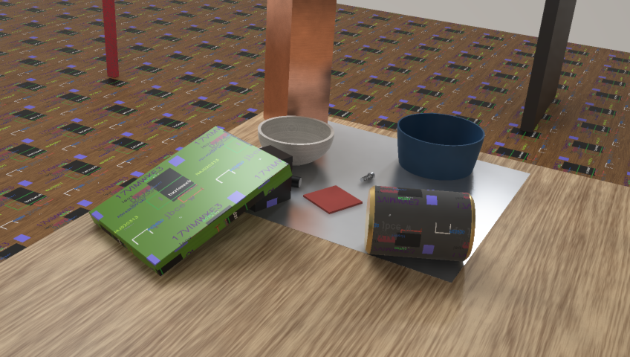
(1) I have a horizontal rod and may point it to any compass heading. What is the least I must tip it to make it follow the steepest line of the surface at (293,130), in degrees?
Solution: 64
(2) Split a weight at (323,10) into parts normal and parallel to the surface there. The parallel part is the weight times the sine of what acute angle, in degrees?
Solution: 90
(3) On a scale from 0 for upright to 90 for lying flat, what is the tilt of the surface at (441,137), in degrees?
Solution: 9
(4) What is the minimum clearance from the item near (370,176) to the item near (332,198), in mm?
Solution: 36
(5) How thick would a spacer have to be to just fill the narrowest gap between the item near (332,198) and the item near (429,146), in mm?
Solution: 114
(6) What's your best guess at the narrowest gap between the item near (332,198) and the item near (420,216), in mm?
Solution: 62
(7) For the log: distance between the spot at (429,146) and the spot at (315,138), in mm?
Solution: 167
